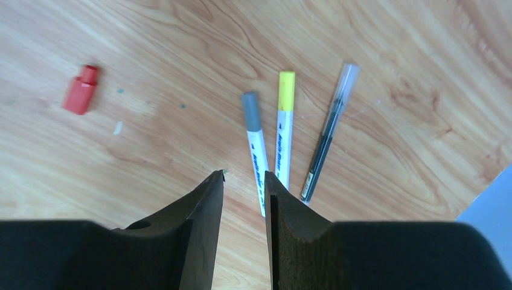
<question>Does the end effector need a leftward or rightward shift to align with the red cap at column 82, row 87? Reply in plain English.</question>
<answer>Left, as far as I can tell.</answer>
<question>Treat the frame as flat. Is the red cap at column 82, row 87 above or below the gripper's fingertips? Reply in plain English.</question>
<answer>The red cap at column 82, row 87 appears above the gripper's fingertips in the frame.</answer>
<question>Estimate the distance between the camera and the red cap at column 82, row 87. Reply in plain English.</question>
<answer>It's roughly 173 mm from the lens.</answer>
